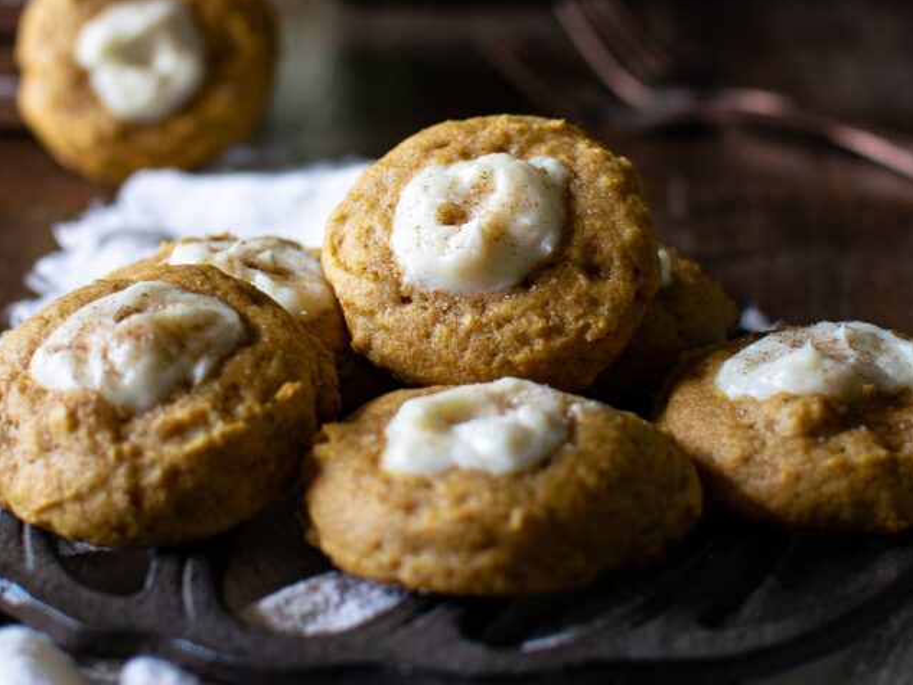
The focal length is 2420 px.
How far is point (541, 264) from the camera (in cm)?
45.1
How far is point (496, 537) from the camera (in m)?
0.40
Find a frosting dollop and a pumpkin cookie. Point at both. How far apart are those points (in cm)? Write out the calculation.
Frosting dollop: pixel (137, 345), depth ≈ 42.7 cm
Pumpkin cookie: pixel (495, 491), depth ≈ 40.2 cm
Gap across the image ≈ 6.6 cm
Depth gap = 42.7 − 40.2 = 2.5 cm
Distance = √(gap across the image² + depth gap²) = √(6.6² + 2.5²) = 7.1 cm
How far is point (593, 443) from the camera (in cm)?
41.1
